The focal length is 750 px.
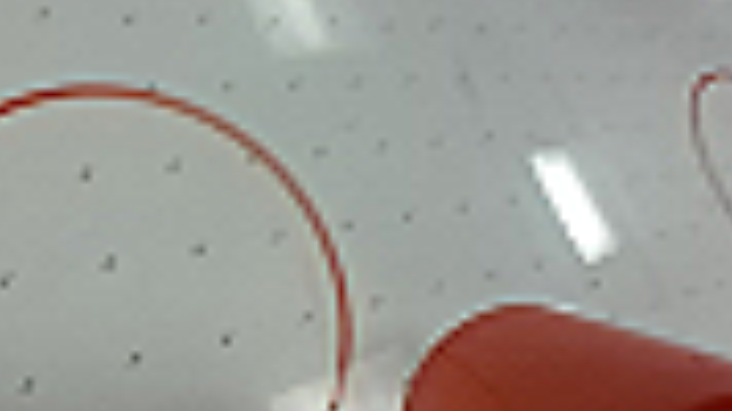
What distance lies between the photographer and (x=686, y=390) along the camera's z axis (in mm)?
97

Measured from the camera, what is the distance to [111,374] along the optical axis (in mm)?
173

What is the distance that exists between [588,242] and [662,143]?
9.1cm

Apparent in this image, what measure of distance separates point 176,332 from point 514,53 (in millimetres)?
200

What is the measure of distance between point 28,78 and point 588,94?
238 mm

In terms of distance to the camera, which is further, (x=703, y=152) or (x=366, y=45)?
(x=703, y=152)

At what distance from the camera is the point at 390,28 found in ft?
0.93

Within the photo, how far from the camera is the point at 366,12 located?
28.1cm

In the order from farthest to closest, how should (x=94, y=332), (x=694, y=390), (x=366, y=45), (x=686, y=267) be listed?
(x=686, y=267), (x=366, y=45), (x=94, y=332), (x=694, y=390)

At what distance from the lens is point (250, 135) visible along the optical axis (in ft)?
0.74

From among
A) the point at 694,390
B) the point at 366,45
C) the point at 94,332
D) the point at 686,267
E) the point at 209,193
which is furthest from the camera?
the point at 686,267

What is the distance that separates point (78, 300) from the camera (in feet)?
0.58

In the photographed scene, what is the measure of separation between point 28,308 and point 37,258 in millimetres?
13

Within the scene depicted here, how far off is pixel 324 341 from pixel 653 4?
29.8 centimetres

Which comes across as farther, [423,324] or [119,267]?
[423,324]

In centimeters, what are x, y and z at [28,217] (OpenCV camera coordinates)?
(-8.3, 0.3, 17.8)

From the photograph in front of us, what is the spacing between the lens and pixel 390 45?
280 millimetres

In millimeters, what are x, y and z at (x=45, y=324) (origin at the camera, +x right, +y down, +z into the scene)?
(-75, 28, 170)

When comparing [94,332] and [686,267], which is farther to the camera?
[686,267]

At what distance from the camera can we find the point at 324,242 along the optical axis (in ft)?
0.73

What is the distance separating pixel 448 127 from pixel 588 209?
70 millimetres

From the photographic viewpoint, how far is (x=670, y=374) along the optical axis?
105 mm

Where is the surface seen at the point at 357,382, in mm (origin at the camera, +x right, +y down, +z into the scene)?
(-3, 50, 209)
